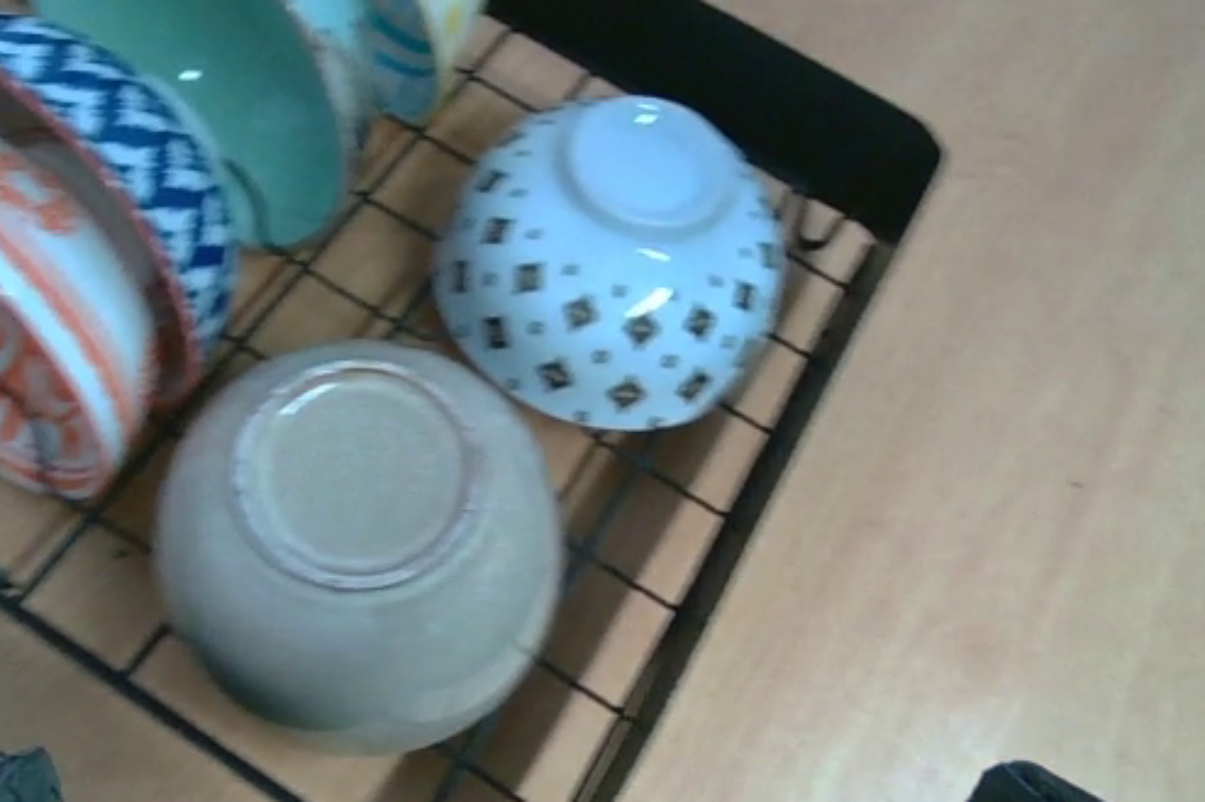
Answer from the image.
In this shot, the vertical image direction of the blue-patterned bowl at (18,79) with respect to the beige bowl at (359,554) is up.
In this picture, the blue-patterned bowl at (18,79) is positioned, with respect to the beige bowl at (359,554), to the left.
